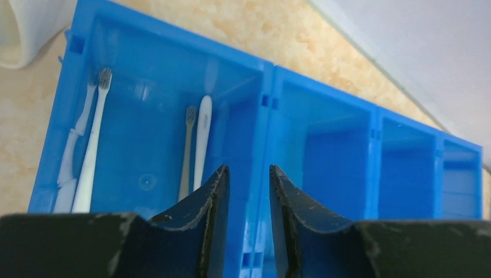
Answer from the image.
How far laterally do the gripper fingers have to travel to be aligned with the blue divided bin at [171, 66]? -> 3 in left
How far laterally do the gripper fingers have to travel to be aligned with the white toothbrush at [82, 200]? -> 6 in left
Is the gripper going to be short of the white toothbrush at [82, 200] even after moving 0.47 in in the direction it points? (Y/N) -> Y
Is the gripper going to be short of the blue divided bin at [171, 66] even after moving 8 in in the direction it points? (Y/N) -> N
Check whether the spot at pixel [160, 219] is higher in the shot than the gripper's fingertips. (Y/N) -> N
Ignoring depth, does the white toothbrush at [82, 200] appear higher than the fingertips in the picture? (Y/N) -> N
